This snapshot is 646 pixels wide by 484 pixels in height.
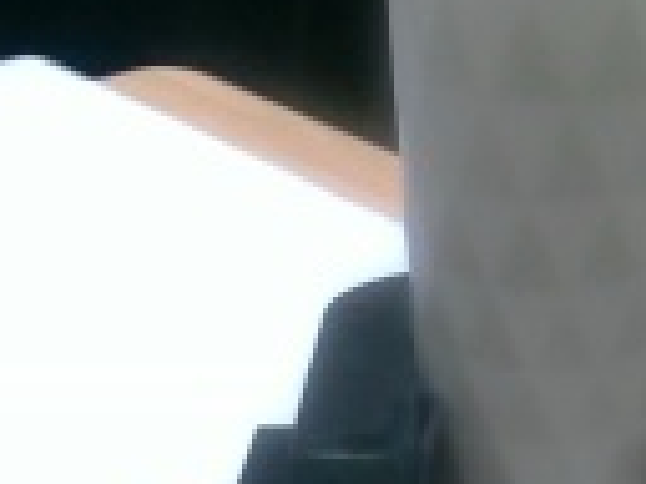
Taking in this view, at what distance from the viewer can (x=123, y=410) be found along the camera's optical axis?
338mm

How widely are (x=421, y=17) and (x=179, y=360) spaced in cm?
30.1

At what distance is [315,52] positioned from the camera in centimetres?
149.2

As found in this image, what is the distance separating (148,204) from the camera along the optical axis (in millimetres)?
462

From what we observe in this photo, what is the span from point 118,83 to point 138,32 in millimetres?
884

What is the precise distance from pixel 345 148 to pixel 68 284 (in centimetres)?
21.4

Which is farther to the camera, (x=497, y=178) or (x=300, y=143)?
(x=300, y=143)

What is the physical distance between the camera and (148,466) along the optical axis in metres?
0.317

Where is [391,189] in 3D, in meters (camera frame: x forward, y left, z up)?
(0.536, -0.035, 0.025)

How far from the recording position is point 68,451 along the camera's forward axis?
1.049 ft

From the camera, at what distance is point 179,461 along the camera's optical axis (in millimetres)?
320

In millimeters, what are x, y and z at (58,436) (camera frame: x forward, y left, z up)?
(326, 76, -57)

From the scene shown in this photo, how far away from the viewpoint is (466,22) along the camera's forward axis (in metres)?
0.070

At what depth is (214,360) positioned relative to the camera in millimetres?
367

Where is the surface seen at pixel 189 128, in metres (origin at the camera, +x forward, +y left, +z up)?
(0.535, 0.061, 0.052)

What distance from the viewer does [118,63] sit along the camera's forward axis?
1.486m

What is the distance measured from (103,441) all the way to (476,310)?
10.30 inches

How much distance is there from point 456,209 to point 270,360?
298 mm
